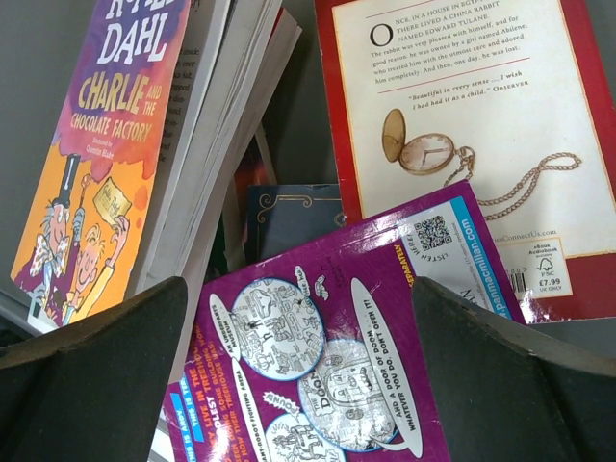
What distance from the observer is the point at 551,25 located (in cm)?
17.9

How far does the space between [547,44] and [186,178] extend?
7.14 inches

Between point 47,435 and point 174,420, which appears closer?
point 47,435

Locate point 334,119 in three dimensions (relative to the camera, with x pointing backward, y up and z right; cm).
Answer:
(-20.2, 6.1, 1.4)

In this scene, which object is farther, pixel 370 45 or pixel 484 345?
pixel 370 45

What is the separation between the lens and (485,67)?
0.18 meters

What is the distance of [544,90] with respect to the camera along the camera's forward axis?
0.574ft

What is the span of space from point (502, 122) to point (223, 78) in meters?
0.13

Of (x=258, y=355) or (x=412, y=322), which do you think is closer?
(x=412, y=322)

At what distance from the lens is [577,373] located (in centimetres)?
6.1

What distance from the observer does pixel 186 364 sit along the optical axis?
0.686 feet

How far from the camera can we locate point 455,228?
0.15m

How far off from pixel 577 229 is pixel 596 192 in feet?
0.06

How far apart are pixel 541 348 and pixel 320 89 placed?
0.717ft

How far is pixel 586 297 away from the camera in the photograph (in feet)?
0.52

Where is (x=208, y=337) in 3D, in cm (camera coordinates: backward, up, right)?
(-20.2, -5.5, -5.3)

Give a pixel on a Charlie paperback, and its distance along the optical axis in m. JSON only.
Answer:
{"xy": [91, 164], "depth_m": 0.197}

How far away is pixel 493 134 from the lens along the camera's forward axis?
178 mm
